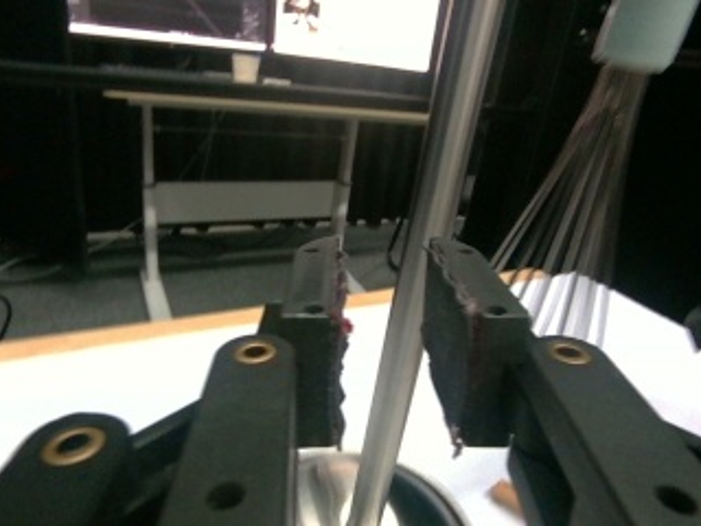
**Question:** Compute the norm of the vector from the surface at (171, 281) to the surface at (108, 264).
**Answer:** 1.0 ft

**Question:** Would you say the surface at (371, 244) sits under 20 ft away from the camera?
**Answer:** Yes

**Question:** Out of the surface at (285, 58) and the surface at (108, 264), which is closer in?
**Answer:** The surface at (285, 58)

